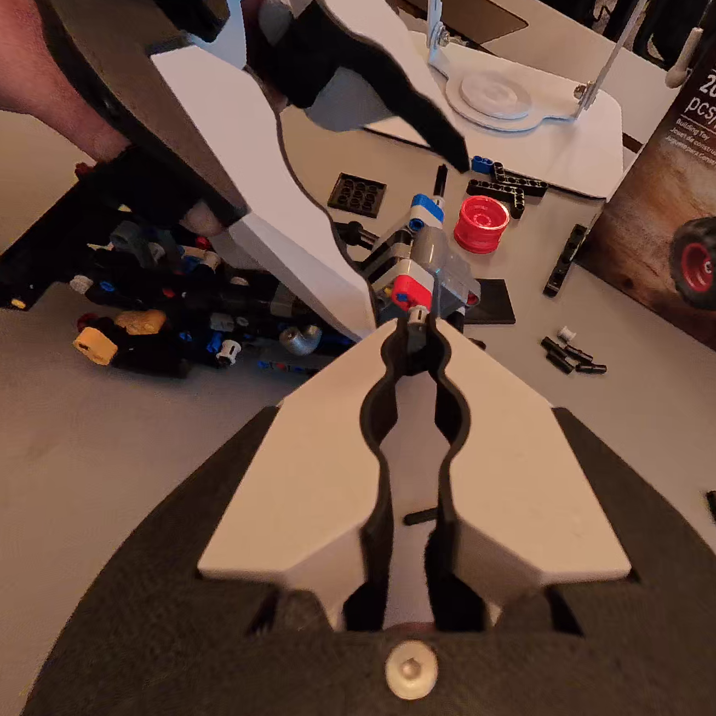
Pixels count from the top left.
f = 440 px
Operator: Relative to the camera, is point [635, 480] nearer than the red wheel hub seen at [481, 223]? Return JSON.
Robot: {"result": true}
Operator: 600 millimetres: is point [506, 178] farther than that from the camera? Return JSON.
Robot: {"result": false}
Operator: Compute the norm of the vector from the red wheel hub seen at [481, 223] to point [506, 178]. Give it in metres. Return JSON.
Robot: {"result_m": 0.06}
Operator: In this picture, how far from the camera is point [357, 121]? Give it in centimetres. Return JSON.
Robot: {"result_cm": 20}
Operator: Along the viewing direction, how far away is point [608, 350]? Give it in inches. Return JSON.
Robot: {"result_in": 9}
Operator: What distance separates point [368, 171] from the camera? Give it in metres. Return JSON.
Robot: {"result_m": 0.31}
